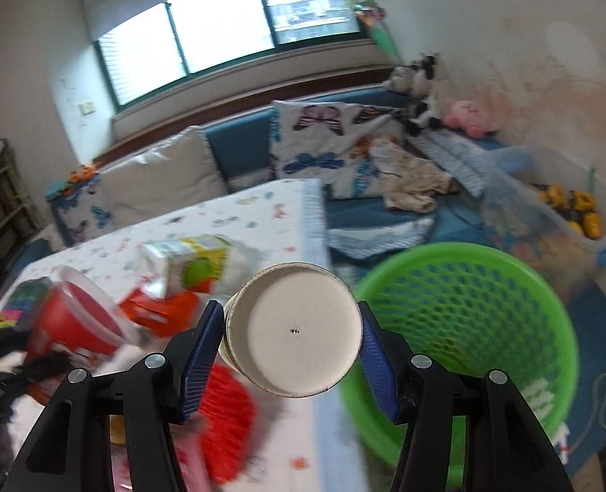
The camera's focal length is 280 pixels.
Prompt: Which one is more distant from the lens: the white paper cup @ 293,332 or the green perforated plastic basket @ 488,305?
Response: the green perforated plastic basket

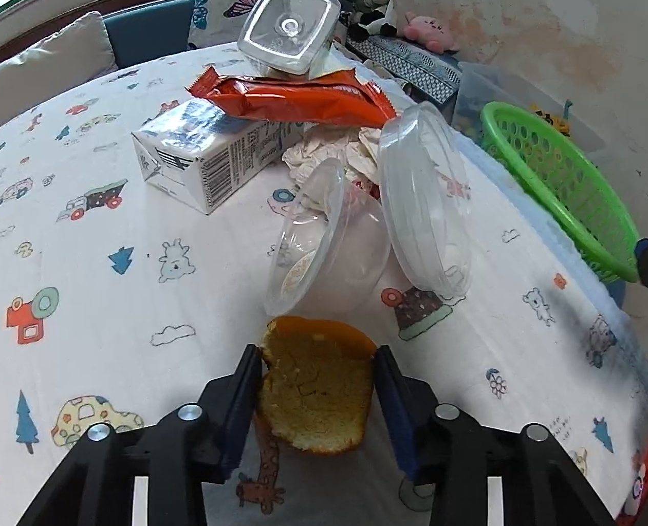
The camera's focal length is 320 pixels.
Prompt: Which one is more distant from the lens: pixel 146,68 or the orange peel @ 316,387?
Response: pixel 146,68

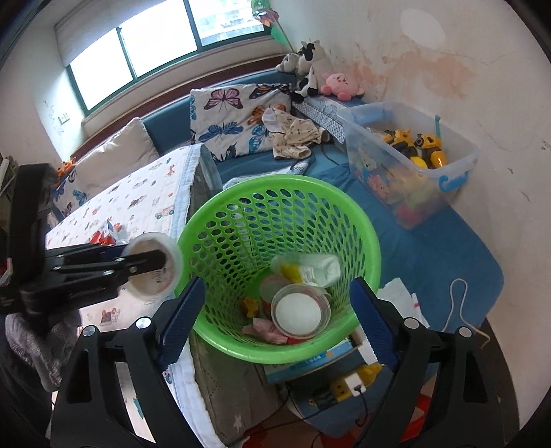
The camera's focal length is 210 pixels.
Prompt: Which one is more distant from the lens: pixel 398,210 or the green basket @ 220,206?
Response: pixel 398,210

